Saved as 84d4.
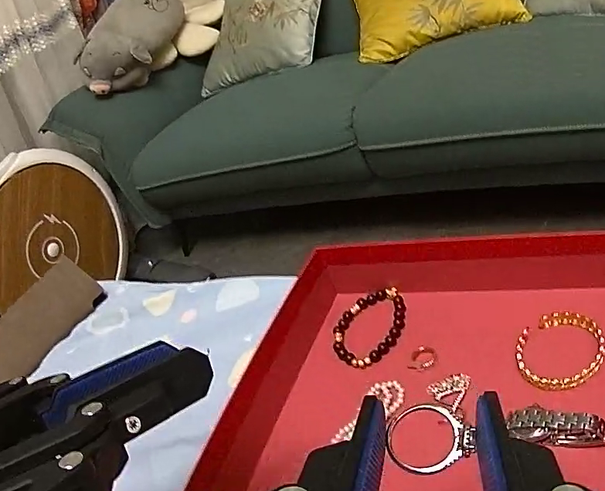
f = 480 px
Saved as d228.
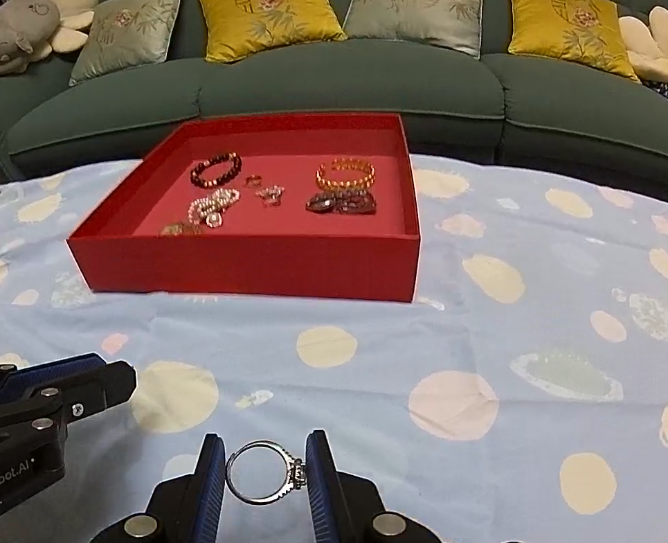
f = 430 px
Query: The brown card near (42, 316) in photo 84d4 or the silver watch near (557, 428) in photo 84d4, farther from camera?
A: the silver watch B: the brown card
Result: B: the brown card
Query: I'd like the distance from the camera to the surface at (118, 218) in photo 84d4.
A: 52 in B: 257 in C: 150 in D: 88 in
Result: A: 52 in
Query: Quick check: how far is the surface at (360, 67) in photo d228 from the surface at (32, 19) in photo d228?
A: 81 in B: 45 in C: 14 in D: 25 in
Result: B: 45 in
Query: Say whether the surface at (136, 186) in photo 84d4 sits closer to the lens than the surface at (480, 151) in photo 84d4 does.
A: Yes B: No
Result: B: No
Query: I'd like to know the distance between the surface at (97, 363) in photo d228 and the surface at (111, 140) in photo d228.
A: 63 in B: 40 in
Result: B: 40 in
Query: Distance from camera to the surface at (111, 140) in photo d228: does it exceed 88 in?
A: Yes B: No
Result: B: No
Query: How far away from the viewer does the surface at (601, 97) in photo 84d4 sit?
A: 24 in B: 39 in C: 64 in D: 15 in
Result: A: 24 in
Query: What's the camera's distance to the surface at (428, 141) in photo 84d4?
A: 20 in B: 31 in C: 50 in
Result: B: 31 in
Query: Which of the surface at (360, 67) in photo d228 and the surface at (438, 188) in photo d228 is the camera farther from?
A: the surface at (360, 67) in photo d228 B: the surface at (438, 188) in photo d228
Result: A: the surface at (360, 67) in photo d228
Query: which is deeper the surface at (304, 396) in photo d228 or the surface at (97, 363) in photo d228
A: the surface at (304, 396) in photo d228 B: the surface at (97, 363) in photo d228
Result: A: the surface at (304, 396) in photo d228
